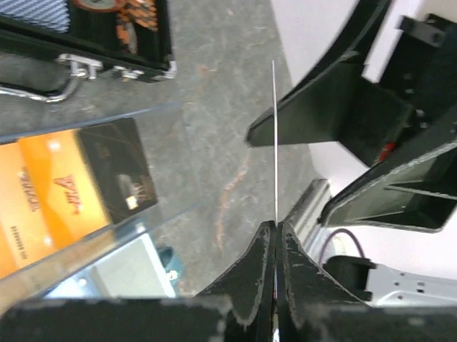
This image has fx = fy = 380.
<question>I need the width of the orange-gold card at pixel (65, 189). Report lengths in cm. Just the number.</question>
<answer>4.5</answer>
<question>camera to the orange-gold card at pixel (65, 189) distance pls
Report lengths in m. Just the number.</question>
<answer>0.305</answer>
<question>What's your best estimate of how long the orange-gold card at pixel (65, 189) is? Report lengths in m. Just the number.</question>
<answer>0.086</answer>
